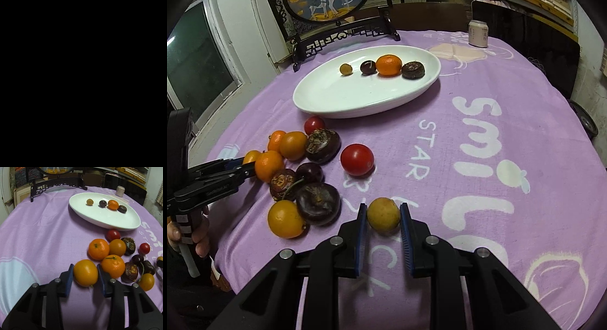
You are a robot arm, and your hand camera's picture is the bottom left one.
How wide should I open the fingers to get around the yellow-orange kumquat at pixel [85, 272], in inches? Around 1.3 in across.
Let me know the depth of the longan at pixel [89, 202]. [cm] 24.5 cm, roughly.
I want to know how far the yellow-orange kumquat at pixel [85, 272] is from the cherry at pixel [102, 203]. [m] 0.252 m or so.
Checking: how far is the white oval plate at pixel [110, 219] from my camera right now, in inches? I'd estimate 8.6 in.
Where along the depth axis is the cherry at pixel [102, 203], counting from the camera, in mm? I'd say 247 mm.
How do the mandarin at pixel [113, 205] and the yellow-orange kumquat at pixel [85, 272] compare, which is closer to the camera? The yellow-orange kumquat is nearer the lens.
